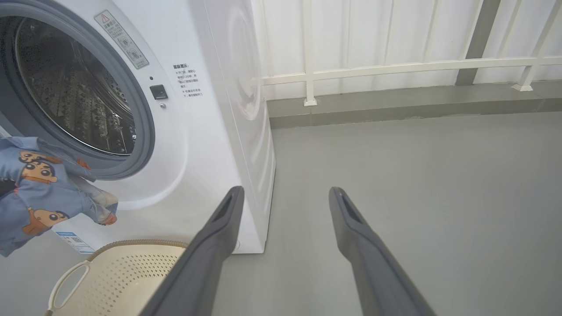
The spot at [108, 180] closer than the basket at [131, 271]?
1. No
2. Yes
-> 2
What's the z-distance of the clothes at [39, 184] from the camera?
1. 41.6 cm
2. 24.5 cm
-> 2
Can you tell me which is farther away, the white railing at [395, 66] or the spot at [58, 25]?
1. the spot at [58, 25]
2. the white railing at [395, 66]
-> 2
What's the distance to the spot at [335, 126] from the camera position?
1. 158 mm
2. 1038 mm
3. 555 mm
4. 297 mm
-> 2
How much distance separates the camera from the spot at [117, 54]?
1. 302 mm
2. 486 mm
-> 1
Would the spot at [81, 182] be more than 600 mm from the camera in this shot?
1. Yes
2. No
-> 2
